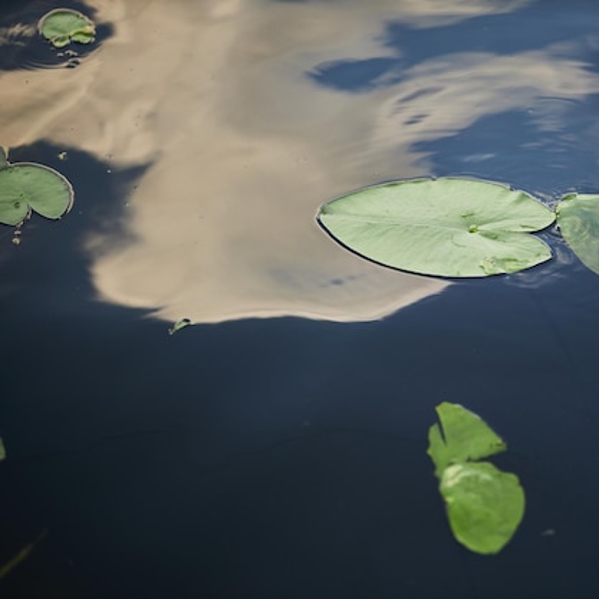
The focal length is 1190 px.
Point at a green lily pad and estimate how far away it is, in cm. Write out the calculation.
Pixel: (443, 226)
Opposite edges: (319, 217), (552, 223)
Apparent size = √((552 − 319)² + (223 − 217)²) = 233 px
True size ≈ 22.8 cm
Depth = focal length × true size / apparent size = 1190 × 22.8 / 233 = 116.4 cm
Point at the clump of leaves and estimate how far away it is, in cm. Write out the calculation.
Pixel: (474, 480)
Opposite edges: (447, 402), (499, 550)
Apparent size = √((499 − 447)² + (550 − 402)²) = 157 px
True size ≈ 13.1 cm
Depth = focal length × true size / apparent size = 1190 × 13.1 / 157 = 99.3 cm
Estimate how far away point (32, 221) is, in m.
1.208
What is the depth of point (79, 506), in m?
1.002
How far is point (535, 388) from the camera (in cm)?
106.6
